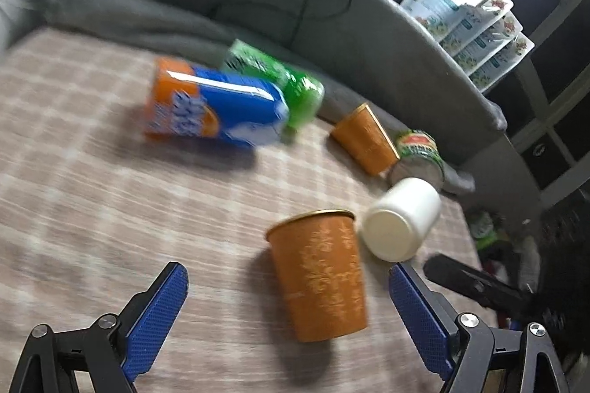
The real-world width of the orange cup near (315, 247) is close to 5.5 cm.
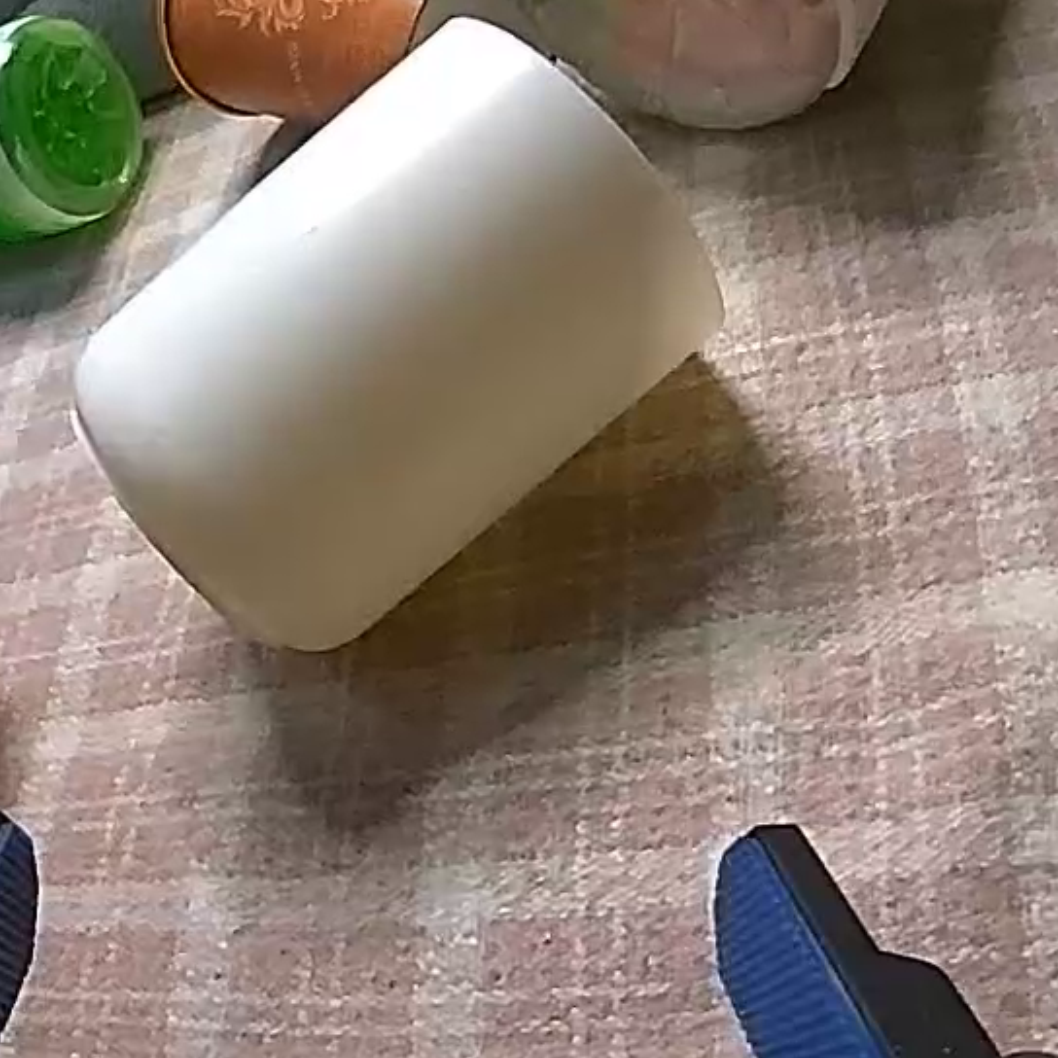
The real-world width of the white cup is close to 6.7 cm.
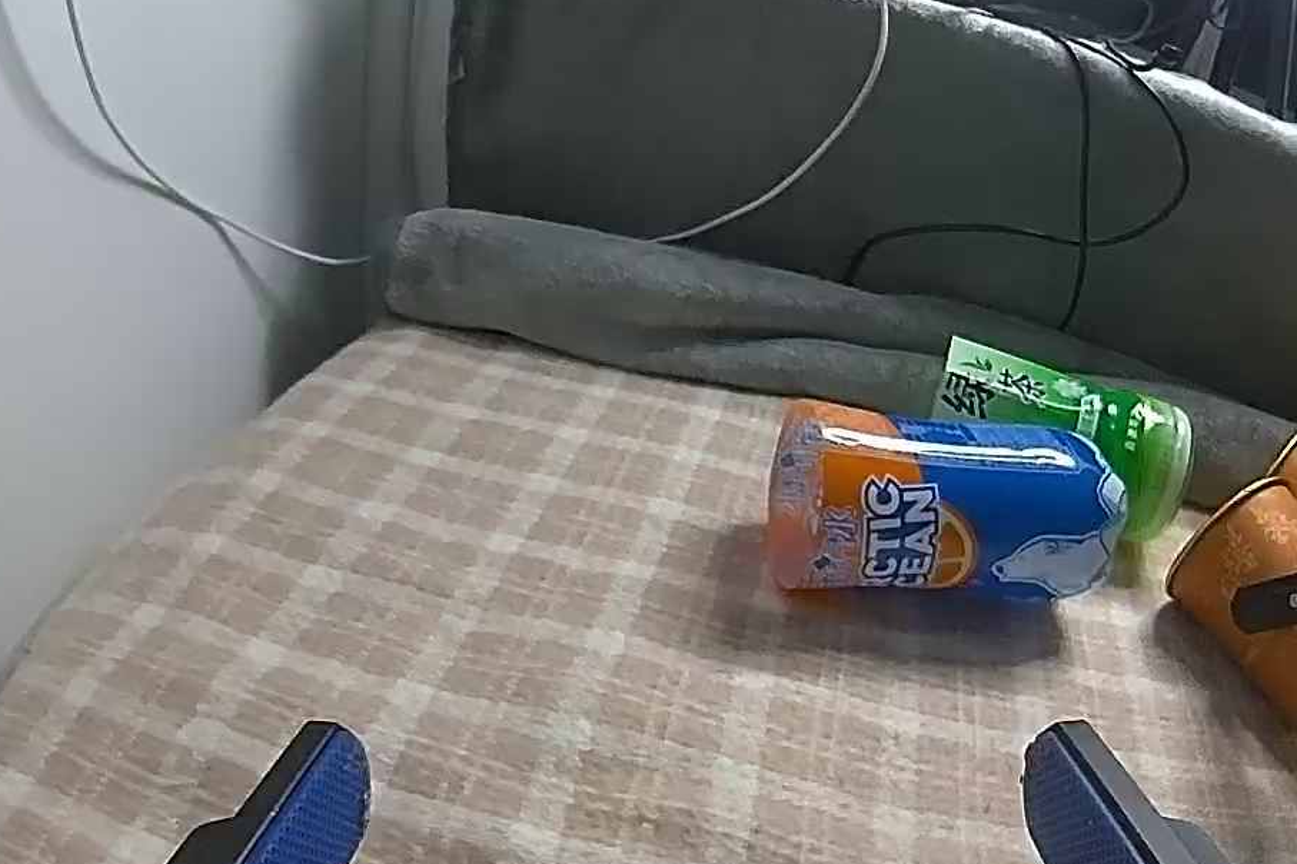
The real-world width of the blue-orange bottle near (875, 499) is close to 5.6 cm.
